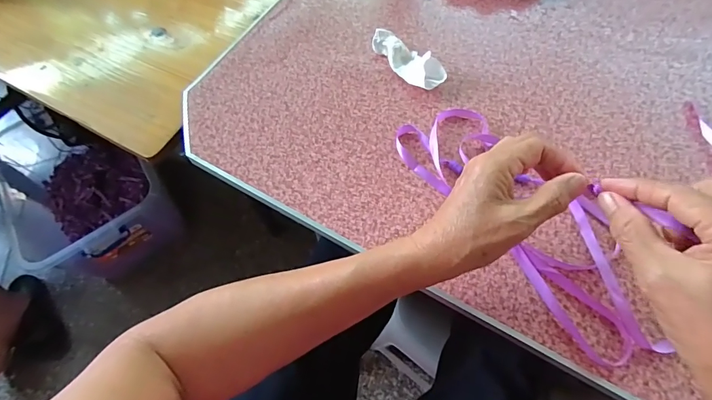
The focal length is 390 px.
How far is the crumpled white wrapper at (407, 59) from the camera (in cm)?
47.9
